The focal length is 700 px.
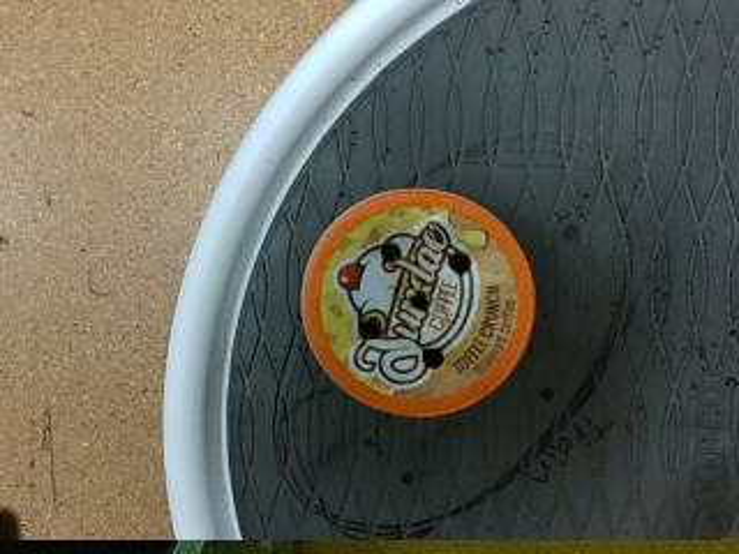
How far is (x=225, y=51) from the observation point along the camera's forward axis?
1.221ft

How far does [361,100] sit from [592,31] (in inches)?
2.51

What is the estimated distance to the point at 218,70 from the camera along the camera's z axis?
37.3 cm

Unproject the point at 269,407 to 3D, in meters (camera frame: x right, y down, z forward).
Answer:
(-0.033, 0.038, 0.205)

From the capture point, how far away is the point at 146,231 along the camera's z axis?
1.262 ft

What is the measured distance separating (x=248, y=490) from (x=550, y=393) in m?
0.092

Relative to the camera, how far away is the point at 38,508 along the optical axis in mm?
407

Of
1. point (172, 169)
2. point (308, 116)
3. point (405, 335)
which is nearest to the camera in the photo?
point (405, 335)

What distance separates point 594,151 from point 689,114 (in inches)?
1.02

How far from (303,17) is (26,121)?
16.0cm

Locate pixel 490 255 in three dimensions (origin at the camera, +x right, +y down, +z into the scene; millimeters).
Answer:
(24, -5, 154)

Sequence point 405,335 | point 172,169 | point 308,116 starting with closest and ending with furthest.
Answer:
point 405,335
point 308,116
point 172,169

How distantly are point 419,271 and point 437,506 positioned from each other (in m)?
0.084

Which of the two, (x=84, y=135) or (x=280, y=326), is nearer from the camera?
(x=280, y=326)

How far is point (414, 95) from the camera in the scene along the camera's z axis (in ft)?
0.634

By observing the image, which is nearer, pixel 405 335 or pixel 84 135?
pixel 405 335

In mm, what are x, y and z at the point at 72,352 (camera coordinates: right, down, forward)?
(-171, 42, 395)

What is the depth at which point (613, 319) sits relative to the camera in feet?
0.645

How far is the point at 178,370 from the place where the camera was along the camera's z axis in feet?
0.643

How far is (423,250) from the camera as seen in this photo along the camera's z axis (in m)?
0.157

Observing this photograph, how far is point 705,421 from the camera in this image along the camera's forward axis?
0.197m

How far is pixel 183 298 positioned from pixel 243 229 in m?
0.025

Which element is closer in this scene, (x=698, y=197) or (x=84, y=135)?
(x=698, y=197)
